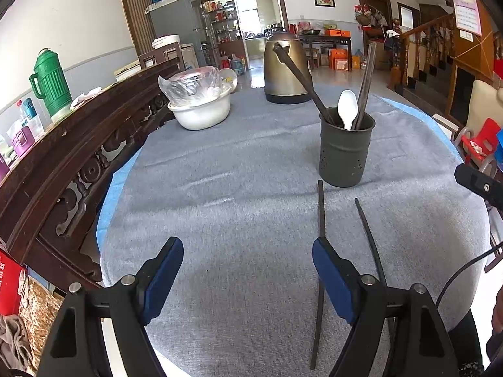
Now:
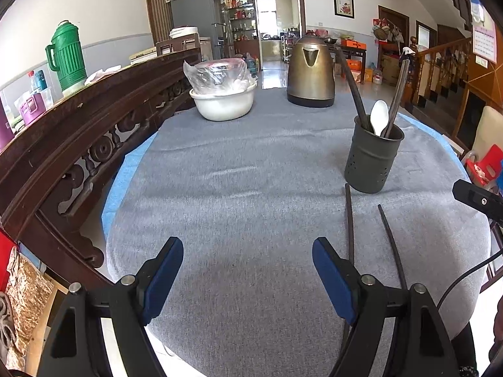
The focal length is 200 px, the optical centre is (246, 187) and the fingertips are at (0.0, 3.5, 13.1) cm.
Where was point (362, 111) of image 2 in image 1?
[322, 107]
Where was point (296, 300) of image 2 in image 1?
[266, 302]
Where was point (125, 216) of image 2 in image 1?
[115, 232]
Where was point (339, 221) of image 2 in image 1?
[312, 220]
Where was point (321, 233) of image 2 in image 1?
[293, 234]
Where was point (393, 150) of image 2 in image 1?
[364, 140]
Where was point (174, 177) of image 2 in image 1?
[157, 190]
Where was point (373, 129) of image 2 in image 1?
[342, 121]
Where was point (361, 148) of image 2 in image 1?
[329, 143]
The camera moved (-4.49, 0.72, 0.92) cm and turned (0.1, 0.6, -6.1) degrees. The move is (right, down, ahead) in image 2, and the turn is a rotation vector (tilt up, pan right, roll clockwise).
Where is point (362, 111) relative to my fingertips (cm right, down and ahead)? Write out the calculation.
Same point in image 1: (322, 107)
Lens distortion: too large to triangulate
Depth by eye ≈ 19.8 cm
Right of the camera ≈ 14.0 cm
Down from the camera ≈ -9.1 cm
From the fingertips = (right, down, depth) − fingertips = (14.0, -9.1, 19.8) − (0.0, 3.5, 13.1) = (14.0, -12.6, 6.7) cm
If I closed now, would that point be between the fingertips? no
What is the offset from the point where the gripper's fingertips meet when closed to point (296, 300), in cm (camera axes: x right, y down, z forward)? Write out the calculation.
Same point in image 1: (266, 302)
Lens distortion: too large to triangulate
Depth by eye ≈ 17.6 cm
Right of the camera ≈ 5.1 cm
Down from the camera ≈ 11.6 cm
From the fingertips = (right, down, depth) − fingertips = (5.1, 11.6, 17.6) − (0.0, 3.5, 13.1) = (5.1, 8.1, 4.5) cm
If I closed now, would that point be between the fingertips? no
